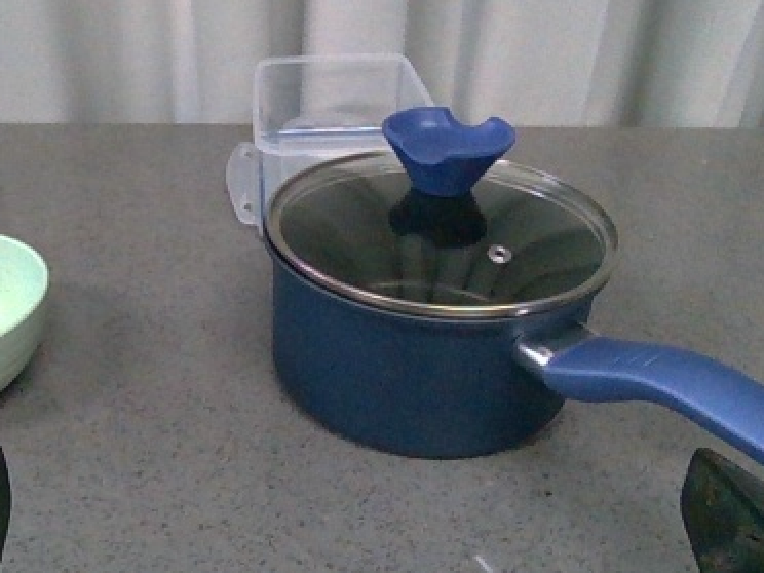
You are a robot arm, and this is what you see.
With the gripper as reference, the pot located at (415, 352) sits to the right.
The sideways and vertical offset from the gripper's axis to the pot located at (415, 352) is 5.5 cm right and 12.6 cm down.
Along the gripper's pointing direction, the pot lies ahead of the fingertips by 20.7 cm.
